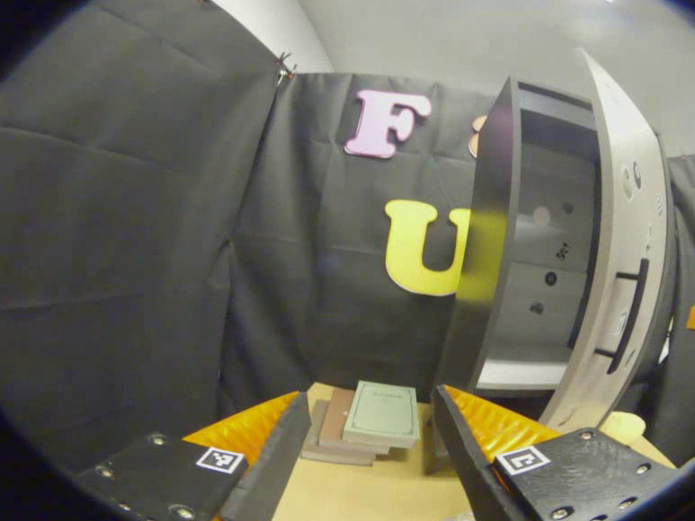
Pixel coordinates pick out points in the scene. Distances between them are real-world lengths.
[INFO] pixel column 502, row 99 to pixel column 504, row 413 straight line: 24.3 inches.
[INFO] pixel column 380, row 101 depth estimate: 37.0 inches.
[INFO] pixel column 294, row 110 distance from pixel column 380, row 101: 13.4 inches.
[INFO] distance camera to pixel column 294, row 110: 38.3 inches.
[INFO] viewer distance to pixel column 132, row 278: 22.7 inches.
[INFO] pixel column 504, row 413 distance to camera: 4.0 inches.
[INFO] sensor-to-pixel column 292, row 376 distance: 35.5 inches.
